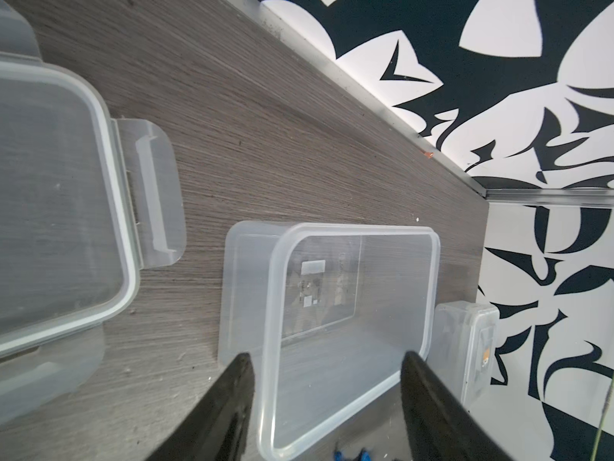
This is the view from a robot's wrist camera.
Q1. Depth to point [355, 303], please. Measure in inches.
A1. 14.0 inches

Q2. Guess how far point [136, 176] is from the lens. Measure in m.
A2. 0.183 meters

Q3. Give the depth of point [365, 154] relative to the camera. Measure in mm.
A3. 342 millimeters

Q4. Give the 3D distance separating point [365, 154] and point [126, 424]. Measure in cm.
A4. 34.2 centimeters

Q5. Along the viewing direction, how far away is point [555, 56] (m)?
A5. 0.247 meters

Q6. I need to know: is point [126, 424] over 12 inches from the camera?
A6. No

